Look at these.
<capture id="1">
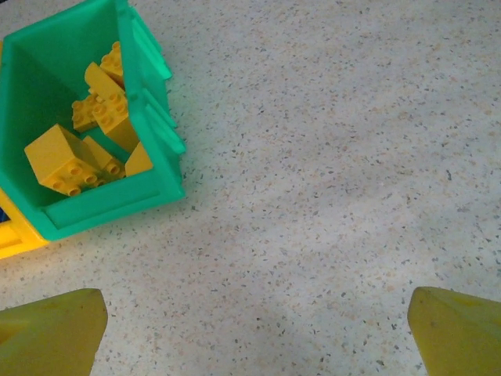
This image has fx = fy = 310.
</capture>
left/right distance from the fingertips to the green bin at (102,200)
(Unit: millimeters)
left by 114 mm

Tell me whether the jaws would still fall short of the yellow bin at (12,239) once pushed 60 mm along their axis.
yes

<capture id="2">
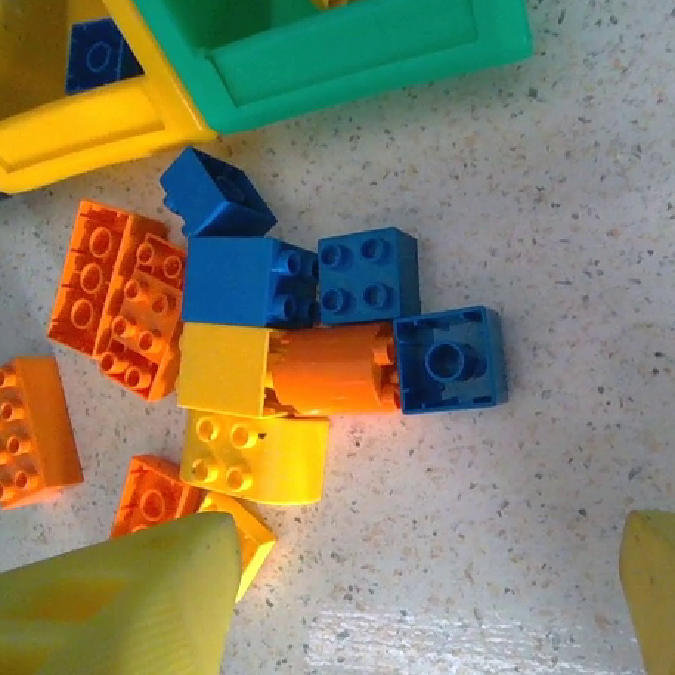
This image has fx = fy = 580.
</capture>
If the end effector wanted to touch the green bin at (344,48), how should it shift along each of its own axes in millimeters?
left by 26 mm, up by 71 mm and forward by 139 mm

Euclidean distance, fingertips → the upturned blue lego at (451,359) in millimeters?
about 99 mm

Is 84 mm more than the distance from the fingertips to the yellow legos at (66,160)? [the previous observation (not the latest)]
no

